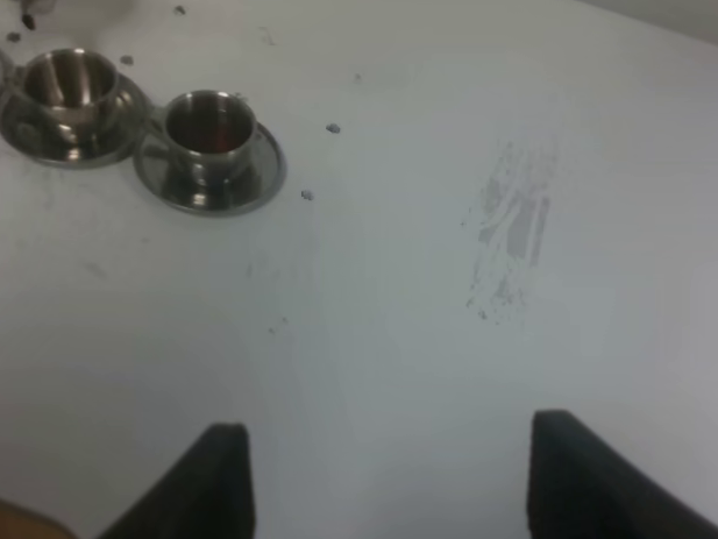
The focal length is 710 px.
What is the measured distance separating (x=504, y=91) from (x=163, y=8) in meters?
0.278

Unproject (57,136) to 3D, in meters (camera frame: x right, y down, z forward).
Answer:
(-0.187, -0.082, 0.445)

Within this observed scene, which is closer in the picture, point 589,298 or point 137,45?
point 589,298

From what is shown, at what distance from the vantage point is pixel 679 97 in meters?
0.610

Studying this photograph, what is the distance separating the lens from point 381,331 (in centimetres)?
41.9

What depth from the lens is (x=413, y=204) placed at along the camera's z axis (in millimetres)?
485

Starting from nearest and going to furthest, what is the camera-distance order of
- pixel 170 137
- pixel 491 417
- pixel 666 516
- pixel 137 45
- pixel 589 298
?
pixel 666 516 < pixel 491 417 < pixel 170 137 < pixel 589 298 < pixel 137 45

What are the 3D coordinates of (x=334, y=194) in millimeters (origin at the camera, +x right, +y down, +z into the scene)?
(-16, -50, 478)

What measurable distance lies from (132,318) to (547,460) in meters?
0.328

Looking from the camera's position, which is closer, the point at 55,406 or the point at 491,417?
the point at 55,406

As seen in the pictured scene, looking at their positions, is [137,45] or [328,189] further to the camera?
[137,45]

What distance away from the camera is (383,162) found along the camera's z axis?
0.504 m

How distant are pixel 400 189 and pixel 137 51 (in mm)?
222

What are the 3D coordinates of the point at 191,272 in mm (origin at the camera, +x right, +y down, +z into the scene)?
(-99, 2, 421)

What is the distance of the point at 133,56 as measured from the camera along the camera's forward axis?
1.720 ft

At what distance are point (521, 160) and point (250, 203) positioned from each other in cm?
20.9

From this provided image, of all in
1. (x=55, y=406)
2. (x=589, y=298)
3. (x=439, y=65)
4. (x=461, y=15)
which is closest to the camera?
(x=55, y=406)

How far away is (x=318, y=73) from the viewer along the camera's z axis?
548 mm

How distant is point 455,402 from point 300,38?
1.068 feet

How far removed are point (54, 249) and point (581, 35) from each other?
48.0cm

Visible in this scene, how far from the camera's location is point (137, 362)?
1.250 ft

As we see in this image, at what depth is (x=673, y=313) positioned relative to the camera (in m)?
0.464

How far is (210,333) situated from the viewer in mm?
399
